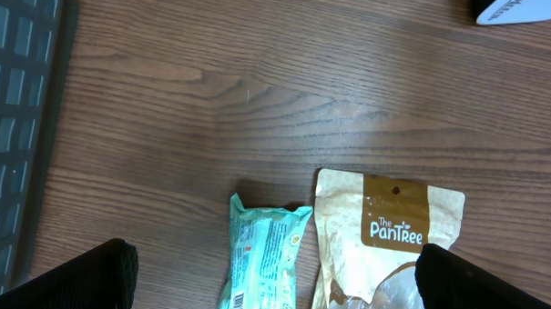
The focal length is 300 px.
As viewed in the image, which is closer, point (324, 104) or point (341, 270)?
point (341, 270)

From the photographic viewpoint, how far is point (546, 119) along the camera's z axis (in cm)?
29.8

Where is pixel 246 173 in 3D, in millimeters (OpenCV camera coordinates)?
(-29, 18, 294)

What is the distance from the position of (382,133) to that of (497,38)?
148 mm

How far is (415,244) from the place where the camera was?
0.274m

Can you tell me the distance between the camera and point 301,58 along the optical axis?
28.8 cm

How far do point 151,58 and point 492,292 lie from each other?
0.992 ft

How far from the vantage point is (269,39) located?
286mm

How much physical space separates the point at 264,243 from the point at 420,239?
0.146 meters

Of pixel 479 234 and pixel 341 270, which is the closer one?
pixel 341 270

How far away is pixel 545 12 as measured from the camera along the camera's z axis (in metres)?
0.266

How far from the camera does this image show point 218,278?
0.301 m

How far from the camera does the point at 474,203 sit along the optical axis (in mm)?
303

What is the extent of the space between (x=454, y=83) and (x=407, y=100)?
0.164 ft

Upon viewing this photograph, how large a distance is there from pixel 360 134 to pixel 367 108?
0.086ft

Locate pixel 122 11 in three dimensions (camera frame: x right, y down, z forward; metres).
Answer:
(-0.147, -0.138, 0.280)

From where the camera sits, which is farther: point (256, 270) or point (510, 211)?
point (510, 211)

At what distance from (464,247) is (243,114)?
0.265 meters

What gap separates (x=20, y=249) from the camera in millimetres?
272

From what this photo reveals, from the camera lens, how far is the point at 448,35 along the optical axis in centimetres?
29.0

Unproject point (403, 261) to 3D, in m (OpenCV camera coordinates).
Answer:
(0.118, 0.098, 0.271)
